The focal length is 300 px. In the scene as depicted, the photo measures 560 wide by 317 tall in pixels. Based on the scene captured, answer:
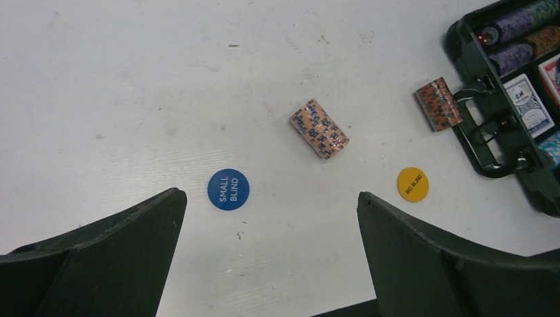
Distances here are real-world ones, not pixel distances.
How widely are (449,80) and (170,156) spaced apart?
41.8 centimetres

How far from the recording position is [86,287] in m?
0.075

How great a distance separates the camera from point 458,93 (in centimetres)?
42.3

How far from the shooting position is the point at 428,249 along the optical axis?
0.077m

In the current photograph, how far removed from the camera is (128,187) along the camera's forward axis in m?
0.326

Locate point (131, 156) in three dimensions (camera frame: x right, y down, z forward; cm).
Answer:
(-16.7, -0.2, 33.3)

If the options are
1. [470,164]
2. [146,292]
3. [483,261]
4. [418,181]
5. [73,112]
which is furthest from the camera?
[470,164]

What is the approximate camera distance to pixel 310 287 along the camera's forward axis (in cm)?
35.0

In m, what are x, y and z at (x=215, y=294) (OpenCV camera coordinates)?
(-0.072, 0.153, 0.326)

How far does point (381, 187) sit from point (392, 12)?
0.269 m

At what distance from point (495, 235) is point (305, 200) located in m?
0.290

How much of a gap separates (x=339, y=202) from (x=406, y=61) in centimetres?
23.9

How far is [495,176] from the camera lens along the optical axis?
41.6cm

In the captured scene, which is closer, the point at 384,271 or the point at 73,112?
the point at 384,271

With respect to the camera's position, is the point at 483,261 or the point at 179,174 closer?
the point at 483,261

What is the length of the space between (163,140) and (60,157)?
107 mm

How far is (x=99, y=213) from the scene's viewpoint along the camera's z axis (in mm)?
315

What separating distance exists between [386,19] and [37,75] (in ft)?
1.513

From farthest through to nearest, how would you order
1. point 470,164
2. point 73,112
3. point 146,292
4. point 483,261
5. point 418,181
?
point 470,164, point 418,181, point 73,112, point 146,292, point 483,261

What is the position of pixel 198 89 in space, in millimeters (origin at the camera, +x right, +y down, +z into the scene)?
(-99, -84, 363)

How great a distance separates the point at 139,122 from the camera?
34.1cm

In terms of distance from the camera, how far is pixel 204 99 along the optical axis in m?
0.362

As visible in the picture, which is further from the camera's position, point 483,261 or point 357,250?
point 357,250
